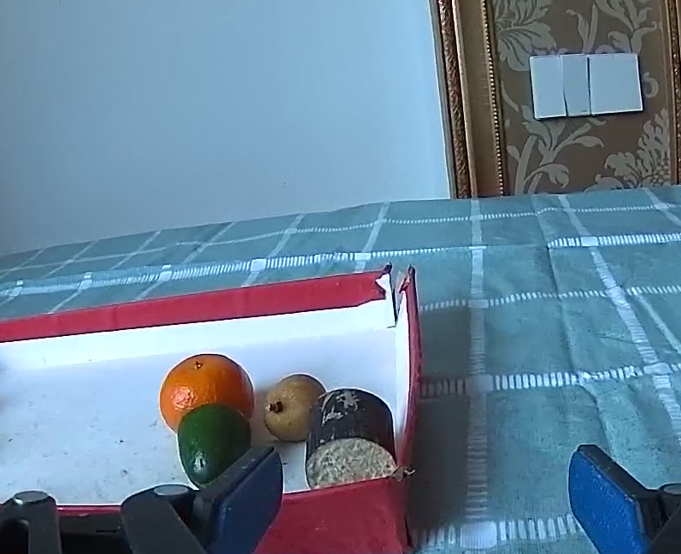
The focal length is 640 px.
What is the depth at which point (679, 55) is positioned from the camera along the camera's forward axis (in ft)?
2.749

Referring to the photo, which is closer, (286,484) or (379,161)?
(286,484)

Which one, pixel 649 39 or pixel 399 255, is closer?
pixel 399 255

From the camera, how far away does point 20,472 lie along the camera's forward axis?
0.928ft

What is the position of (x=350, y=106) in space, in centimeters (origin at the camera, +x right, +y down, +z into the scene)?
(1.1, -24.7, 90.9)

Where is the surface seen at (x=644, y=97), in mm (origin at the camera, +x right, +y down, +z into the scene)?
(448, -276, 855)

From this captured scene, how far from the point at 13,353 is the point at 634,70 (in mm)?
865

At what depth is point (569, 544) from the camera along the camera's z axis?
0.192m

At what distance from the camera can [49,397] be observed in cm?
35.4

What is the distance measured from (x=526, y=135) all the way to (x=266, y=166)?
1.239ft

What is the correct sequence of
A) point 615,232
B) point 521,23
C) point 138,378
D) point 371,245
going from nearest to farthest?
point 138,378 → point 615,232 → point 371,245 → point 521,23

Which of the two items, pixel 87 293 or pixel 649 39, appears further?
pixel 649 39

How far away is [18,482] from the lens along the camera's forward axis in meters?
0.275

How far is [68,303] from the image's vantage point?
542mm

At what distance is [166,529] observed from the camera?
81mm

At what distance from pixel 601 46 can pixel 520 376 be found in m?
0.713

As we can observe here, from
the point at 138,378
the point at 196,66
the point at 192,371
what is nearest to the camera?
the point at 192,371

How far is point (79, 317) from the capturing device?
0.395m

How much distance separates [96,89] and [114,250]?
1.057ft

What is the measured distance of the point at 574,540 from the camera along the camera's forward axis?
19.2 centimetres

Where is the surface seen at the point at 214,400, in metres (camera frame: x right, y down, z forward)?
(-0.056, 0.054, 0.275)

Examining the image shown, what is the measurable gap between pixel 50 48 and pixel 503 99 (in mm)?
675

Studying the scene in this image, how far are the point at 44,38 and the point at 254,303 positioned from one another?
727mm
